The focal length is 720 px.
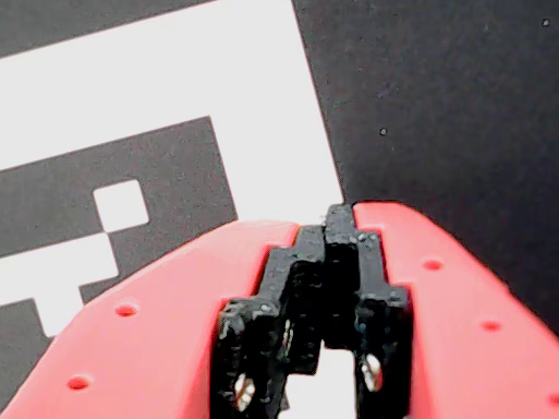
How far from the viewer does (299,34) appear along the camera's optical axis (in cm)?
9.1

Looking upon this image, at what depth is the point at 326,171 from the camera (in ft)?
0.301

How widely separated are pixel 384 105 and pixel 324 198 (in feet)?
0.046

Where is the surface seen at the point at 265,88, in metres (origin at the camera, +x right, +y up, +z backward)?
(-0.002, 0.015, -0.092)

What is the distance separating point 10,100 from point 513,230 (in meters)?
0.069

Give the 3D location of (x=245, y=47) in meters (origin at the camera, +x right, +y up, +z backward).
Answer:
(-0.004, 0.021, -0.092)

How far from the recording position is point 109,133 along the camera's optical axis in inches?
3.72

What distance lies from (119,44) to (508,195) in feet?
0.177

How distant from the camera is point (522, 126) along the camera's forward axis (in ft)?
0.289

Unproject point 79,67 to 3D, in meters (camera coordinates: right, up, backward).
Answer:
(-0.027, 0.019, -0.095)

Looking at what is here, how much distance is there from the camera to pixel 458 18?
3.47 inches

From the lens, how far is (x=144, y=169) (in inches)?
3.71

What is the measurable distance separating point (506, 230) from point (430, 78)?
0.022 m

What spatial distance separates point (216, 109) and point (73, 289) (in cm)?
3.1

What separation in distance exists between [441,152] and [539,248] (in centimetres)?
1.8

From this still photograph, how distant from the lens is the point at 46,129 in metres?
0.096

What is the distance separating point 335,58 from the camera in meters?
0.091

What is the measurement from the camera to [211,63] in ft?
0.303
